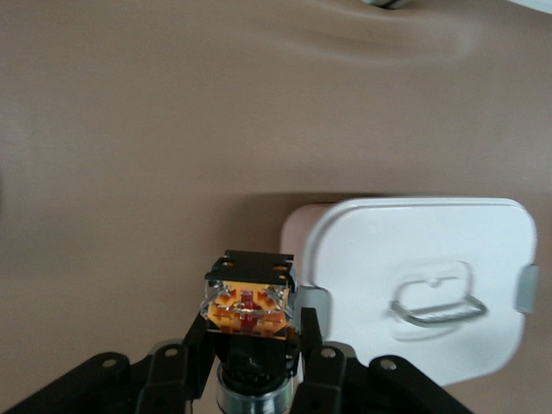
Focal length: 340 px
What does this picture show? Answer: It shows a black gripper near a white-lidded container on a brown surface, with a small black, clear and orange object between its fingers.
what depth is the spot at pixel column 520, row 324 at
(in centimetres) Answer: 44.5
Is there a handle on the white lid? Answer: Yes, the white lid has a handle on it.
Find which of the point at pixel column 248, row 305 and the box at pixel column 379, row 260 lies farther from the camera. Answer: box
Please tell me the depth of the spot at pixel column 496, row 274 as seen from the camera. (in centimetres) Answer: 41.8
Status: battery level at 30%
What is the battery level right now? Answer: The battery level is 30%.
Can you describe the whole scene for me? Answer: A lidded container with a white top and a metal-looking handle sits on a plain brown surface. In front of it, a black gripper holds a small block-like object with a clear section showing orange and red inside. Parts of other objects are just visible at the top edge.
